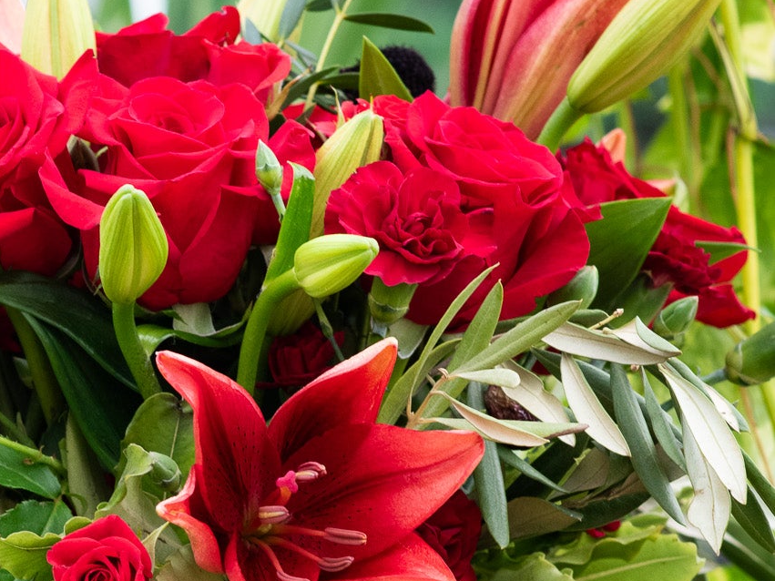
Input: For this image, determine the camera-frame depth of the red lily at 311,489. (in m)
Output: 0.769 metres
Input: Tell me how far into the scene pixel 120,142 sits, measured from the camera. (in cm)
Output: 78.6 centimetres
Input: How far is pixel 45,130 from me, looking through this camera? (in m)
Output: 0.784 metres
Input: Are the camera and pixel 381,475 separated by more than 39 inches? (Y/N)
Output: N
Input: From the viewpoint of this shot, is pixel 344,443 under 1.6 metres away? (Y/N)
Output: Y
